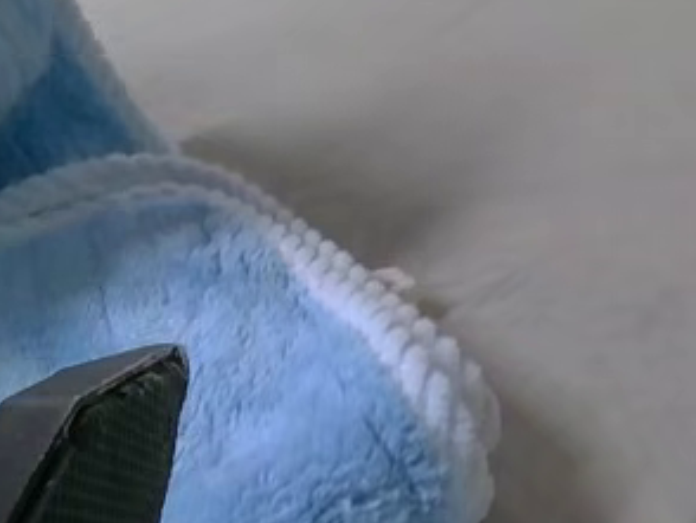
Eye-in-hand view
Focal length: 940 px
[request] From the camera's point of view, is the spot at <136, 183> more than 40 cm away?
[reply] no
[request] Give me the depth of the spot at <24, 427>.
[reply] 7.3 cm
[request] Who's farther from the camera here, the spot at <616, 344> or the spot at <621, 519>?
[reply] the spot at <616, 344>
